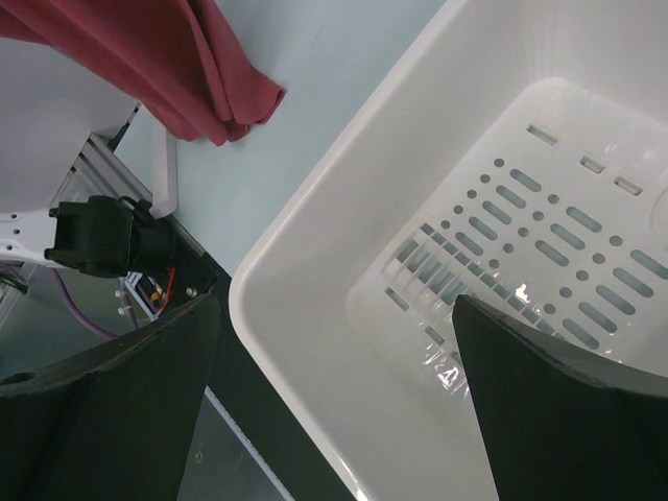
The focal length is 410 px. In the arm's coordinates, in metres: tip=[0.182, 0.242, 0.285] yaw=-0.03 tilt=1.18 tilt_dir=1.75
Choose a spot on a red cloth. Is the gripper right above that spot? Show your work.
Red cloth: pixel (172, 52)
Where the gripper would land: (464, 328)
Offset right in the picture ≈ -0.249 m
Offset up in the picture ≈ 0.285 m
Picture right, in the arm's axes = (cos(yaw), sin(yaw)) = (cos(-0.03), sin(-0.03)) = (1.000, -0.030)
Picture up, in the arm's axes = (-sin(yaw), cos(yaw)) = (0.030, 1.000)
Move = offset right × picture right + offset up × picture up = -0.249 × (1.000, -0.030) + 0.285 × (0.030, 1.000) = (-0.240, 0.292) m
Target = tip + move = (0.182, 0.242) + (-0.240, 0.292) = (-0.058, 0.534) m
Distance to move = √((-0.240)² + 0.292²) = 0.378 m
Lined up (within 0.02 m)? 0.378 ≥ 0.02, so no
